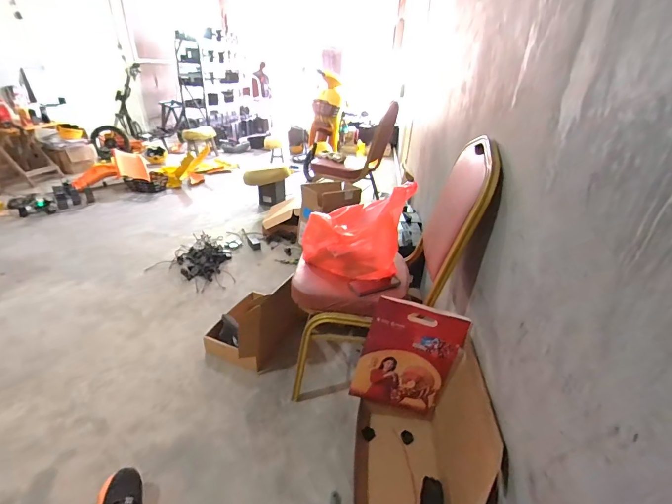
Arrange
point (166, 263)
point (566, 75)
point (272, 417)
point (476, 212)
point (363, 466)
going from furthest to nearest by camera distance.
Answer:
point (166, 263)
point (272, 417)
point (363, 466)
point (476, 212)
point (566, 75)

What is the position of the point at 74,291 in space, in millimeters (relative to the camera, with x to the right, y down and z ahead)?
(-1271, 194, 1666)

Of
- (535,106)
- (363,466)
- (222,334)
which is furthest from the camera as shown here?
(222,334)

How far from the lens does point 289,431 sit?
1.122 metres

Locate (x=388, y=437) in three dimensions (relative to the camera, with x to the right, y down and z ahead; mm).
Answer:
(177, 628, 1162)

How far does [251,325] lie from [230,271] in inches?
33.30

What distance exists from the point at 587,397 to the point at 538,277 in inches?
9.51

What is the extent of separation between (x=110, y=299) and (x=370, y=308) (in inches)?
57.20

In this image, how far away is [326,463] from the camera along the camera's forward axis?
3.449 feet

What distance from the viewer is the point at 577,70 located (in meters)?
0.596

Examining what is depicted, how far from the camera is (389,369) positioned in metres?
1.104

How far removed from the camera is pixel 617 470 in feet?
1.353

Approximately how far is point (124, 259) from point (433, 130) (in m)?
2.234

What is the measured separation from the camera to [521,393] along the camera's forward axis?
25.97 inches

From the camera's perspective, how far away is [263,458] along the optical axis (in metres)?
1.052

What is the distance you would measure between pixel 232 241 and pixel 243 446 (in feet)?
4.950

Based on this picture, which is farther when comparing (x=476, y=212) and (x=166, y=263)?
(x=166, y=263)

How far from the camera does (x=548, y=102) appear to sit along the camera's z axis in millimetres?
685

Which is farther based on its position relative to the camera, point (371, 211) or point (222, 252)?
point (222, 252)

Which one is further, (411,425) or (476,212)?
(411,425)

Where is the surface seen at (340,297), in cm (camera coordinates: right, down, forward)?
(1.3, 13.9, 105.2)

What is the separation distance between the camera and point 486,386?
0.828 m

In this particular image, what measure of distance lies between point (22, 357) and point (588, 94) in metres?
1.991
